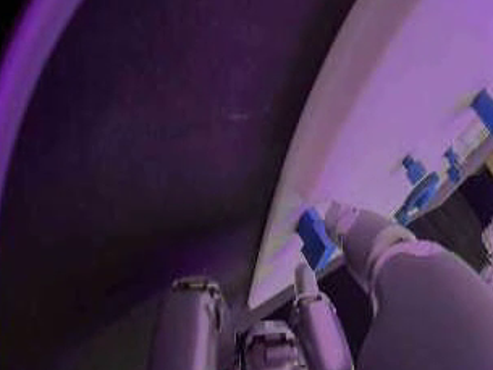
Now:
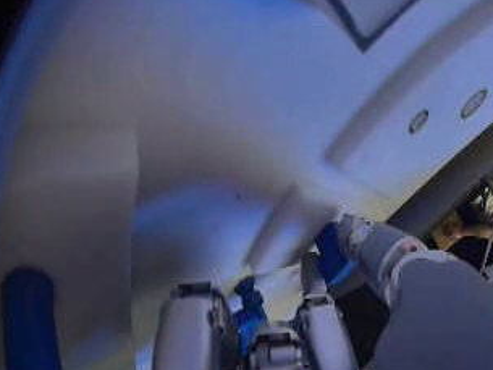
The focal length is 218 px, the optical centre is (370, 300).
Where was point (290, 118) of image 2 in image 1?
out of view
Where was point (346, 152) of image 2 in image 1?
out of view
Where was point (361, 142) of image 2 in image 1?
out of view
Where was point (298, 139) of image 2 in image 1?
out of view
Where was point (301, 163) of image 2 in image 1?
out of view
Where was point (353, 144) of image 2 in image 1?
out of view
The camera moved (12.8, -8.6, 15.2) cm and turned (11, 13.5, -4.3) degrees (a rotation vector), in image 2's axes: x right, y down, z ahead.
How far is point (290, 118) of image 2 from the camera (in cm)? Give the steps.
Match in image 1: out of view, so can't triangulate
Depth ≈ 6.1 cm
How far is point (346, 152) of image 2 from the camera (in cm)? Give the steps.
Match in image 1: out of view, so can't triangulate
Depth ≈ 8.8 cm
